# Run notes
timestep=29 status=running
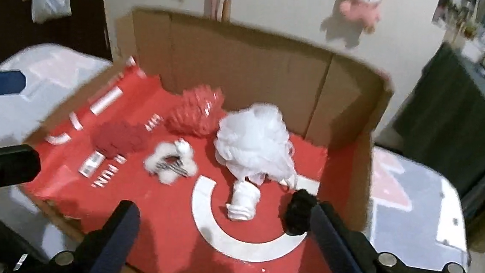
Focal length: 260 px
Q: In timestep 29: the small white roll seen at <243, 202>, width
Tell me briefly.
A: Maybe 27 millimetres.
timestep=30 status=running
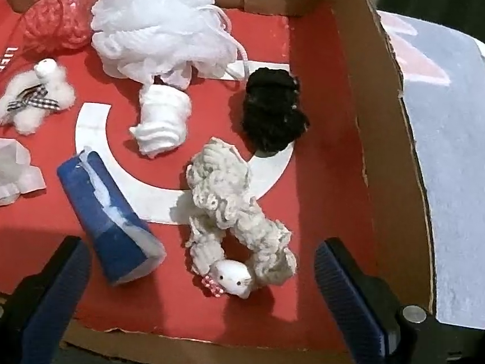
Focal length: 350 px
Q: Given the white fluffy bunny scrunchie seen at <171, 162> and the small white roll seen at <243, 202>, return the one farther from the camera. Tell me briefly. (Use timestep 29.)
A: Farther: the white fluffy bunny scrunchie
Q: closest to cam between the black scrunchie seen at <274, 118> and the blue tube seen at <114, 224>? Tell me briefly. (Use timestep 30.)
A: The closer one is the blue tube.
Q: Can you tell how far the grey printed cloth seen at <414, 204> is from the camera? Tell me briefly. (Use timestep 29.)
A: Estimated at 291 millimetres.
